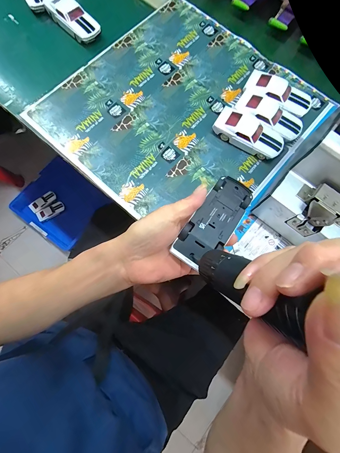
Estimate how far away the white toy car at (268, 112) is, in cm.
43.1
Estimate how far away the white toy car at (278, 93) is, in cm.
44.2
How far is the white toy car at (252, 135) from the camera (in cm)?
42.0
